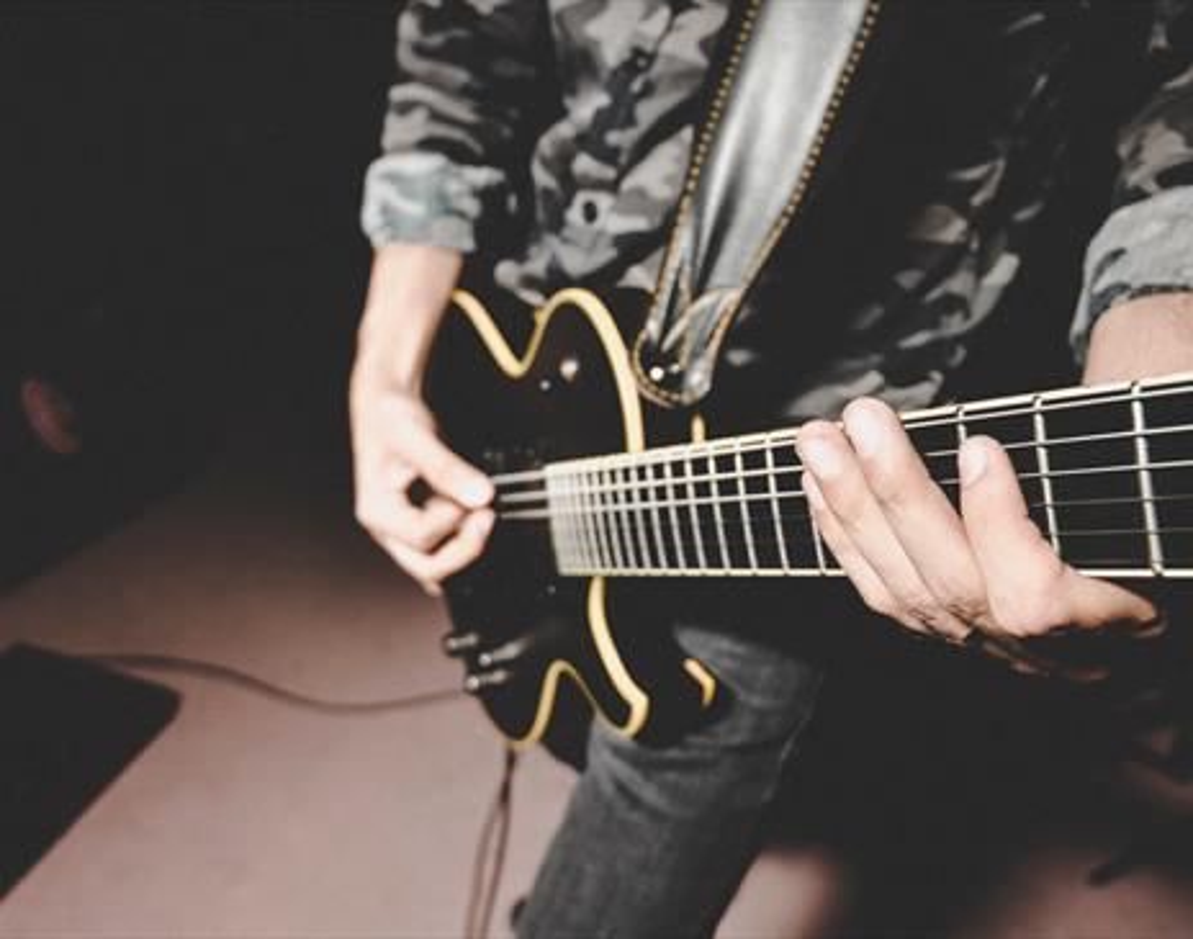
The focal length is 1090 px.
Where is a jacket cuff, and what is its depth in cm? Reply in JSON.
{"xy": [425, 199], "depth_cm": 91.8}
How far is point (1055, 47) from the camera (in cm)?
70.6
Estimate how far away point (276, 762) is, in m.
1.199
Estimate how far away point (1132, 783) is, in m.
1.058
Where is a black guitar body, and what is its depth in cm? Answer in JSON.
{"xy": [515, 580], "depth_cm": 87.1}
